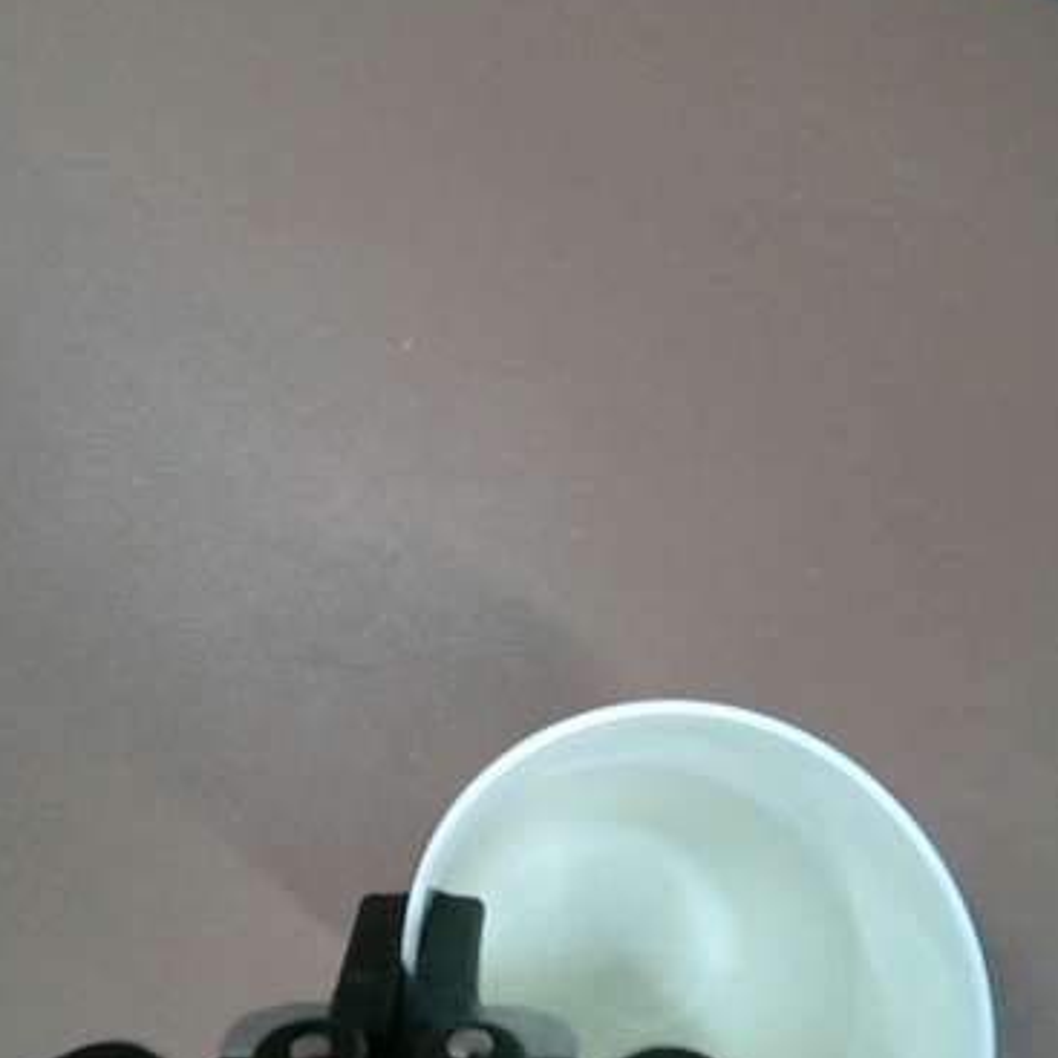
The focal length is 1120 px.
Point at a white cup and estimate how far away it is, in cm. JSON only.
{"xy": [699, 883], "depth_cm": 20.3}
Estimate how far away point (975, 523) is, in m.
0.230
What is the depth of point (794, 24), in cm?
25.2
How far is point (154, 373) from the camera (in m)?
0.253
